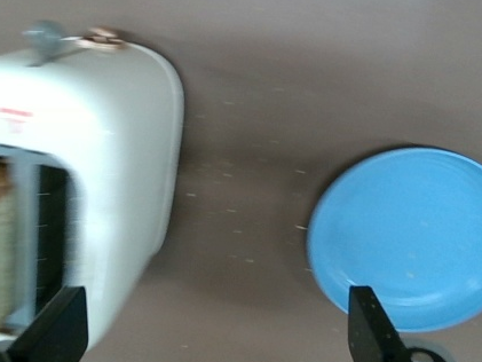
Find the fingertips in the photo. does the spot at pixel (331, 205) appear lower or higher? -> higher
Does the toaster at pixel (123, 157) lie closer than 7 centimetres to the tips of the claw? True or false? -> false
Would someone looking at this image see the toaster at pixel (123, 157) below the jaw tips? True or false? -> false
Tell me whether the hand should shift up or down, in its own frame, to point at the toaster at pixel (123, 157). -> up
